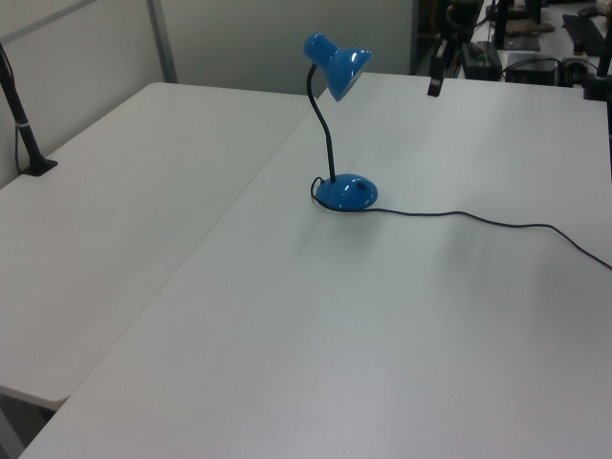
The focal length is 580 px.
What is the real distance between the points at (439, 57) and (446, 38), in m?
0.04
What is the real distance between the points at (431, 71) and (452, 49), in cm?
5.1
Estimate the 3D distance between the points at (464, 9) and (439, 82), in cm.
14.2
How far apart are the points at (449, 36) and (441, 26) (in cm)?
2.3
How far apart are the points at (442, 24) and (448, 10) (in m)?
0.02
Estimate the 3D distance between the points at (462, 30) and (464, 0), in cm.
4.8
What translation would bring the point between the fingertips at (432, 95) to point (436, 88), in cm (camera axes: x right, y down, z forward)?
0.2, -0.7, -2.4
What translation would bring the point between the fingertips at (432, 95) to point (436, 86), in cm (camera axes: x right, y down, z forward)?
0.1, -1.0, -2.6
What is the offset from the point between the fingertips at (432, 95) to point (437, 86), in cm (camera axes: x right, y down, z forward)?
0.3, -1.0, -2.7
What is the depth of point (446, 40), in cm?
101.8
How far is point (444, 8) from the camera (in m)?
1.00
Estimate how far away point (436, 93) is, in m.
1.10
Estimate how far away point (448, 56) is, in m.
1.04
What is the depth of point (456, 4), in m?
1.04
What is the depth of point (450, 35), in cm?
101.1
